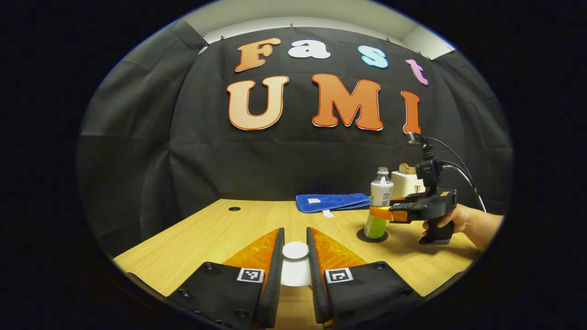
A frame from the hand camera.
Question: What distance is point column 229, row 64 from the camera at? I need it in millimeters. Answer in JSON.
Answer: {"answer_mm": 575}

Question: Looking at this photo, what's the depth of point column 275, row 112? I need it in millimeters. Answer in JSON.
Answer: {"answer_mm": 642}

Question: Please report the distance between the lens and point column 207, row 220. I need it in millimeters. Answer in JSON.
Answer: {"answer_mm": 462}

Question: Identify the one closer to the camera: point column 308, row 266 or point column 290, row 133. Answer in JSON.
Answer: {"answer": "point column 308, row 266"}

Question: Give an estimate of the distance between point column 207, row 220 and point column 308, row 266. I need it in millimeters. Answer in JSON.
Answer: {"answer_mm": 529}

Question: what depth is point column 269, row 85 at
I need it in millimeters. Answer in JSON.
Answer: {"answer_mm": 611}

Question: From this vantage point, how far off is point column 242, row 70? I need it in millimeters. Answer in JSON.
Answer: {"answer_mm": 595}

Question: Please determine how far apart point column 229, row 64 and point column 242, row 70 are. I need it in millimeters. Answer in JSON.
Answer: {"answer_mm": 117}

